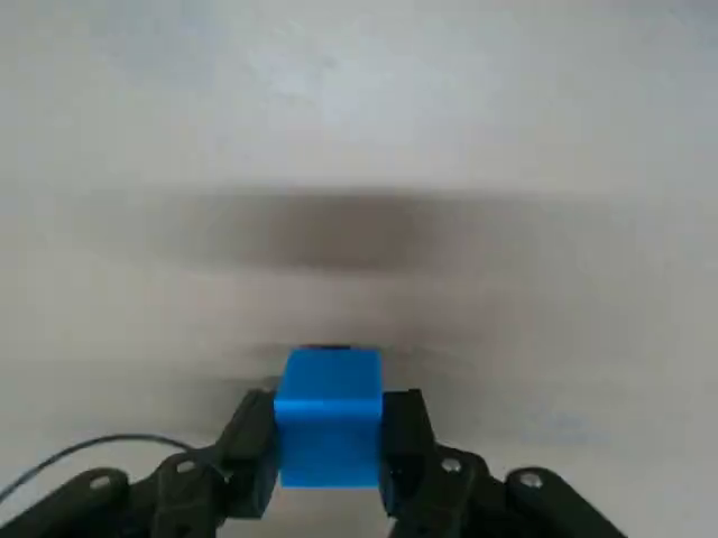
Estimate the real-world distance between the point at 18,307 and the point at 597,211.
9.0 inches
Estimate the real-world distance between the point at 117,293 and the point at 172,95.
3.1 inches
Estimate the real-world distance between the point at 565,254 and the point at 136,229.
6.4 inches
